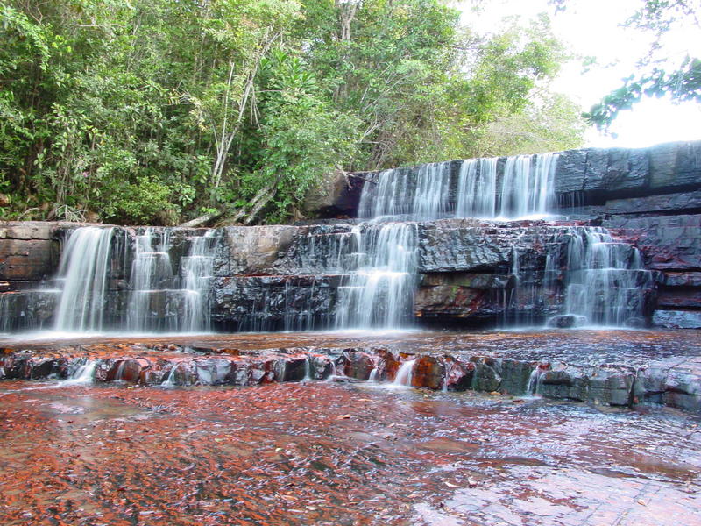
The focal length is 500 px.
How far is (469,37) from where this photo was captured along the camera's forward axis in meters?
18.5

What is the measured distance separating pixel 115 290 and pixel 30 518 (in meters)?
8.08

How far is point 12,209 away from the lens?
37.2 ft

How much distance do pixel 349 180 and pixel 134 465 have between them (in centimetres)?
1223

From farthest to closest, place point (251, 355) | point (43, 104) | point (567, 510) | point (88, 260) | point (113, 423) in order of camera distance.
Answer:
point (43, 104) → point (88, 260) → point (251, 355) → point (113, 423) → point (567, 510)

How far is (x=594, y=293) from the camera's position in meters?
8.65

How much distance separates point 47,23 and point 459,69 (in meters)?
13.6

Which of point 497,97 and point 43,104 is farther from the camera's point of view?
point 497,97

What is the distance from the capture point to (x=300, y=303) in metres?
9.10

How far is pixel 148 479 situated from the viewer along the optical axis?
2600 millimetres

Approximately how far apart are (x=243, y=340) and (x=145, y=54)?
951cm

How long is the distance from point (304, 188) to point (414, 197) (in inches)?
116

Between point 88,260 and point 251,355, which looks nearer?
point 251,355

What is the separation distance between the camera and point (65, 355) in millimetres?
5816

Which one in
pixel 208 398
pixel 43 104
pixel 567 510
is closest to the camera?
pixel 567 510

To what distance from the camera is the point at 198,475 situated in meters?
2.68

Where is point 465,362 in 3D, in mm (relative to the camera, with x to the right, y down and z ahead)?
(1192, 1028, 5164)

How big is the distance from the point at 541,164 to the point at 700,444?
956 centimetres

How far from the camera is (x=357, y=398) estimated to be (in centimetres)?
463

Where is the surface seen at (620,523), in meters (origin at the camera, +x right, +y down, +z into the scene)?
(1.17, 1.13, 2.16)

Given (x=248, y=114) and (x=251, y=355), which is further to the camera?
(x=248, y=114)

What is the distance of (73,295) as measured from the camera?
30.9ft

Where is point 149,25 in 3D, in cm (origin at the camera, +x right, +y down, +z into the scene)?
(-528, -622, 1310)
